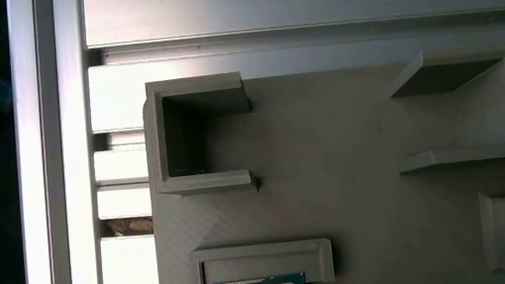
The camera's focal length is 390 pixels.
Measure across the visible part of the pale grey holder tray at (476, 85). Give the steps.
True size ≈ 3.7 cm
Opposite edges: (453, 50), (466, 161)
Size in pixels = √((466 − 453)² + (161 − 50)²) = 112 px
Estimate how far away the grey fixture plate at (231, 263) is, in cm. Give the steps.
True size ≈ 5.8 cm
Opposite edges: (190, 270), (332, 259)
Size in pixels = √((332 − 190)² + (270 − 259)²) = 142 px
Depth = focal length × true size ÷ size in pixels = 390 × 5.8 ÷ 142 = 15.9 cm
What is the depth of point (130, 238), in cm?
18.0
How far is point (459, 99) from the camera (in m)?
0.161
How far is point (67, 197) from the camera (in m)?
0.182
